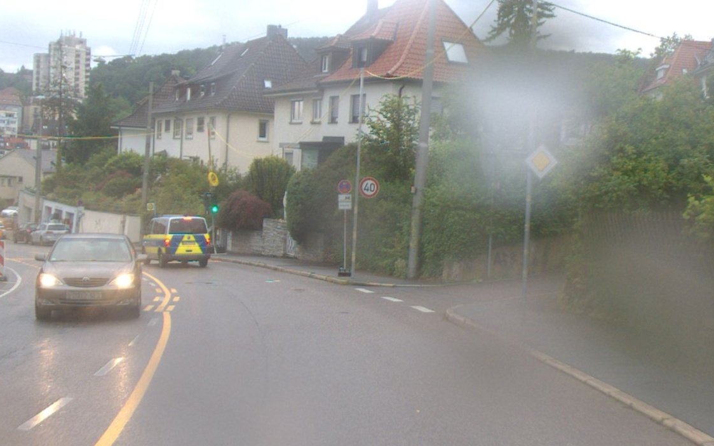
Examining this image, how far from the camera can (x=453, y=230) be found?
95.9 ft

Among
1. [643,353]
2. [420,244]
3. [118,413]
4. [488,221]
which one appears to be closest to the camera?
[118,413]

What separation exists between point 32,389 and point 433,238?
21.0 m

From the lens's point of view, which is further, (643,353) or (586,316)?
(586,316)

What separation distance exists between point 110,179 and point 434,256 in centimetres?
5402

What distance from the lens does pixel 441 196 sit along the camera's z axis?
2979 cm

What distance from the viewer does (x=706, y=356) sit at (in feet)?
41.1

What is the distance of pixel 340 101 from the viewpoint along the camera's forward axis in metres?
53.6

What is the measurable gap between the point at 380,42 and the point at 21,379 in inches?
1700

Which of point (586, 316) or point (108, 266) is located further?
point (108, 266)

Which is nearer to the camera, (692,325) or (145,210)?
(692,325)

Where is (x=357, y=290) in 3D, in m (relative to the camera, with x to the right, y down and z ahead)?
(0.01, 1.69, 27.10)

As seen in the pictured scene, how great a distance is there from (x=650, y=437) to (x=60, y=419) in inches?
191

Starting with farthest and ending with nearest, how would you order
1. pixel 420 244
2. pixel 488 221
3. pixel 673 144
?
pixel 420 244 → pixel 488 221 → pixel 673 144

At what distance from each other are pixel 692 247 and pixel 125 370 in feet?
28.7

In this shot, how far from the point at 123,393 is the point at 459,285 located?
18309 mm

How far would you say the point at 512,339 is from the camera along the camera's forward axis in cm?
1459

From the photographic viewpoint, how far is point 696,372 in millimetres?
11164

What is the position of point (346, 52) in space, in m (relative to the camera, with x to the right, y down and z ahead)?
(-0.58, -9.04, 57.51)

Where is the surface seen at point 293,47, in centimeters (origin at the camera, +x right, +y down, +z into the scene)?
(-458, -1210, 7470)

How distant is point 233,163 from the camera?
70.6 meters

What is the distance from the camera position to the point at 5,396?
989 cm

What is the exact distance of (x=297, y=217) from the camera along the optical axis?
4280 centimetres
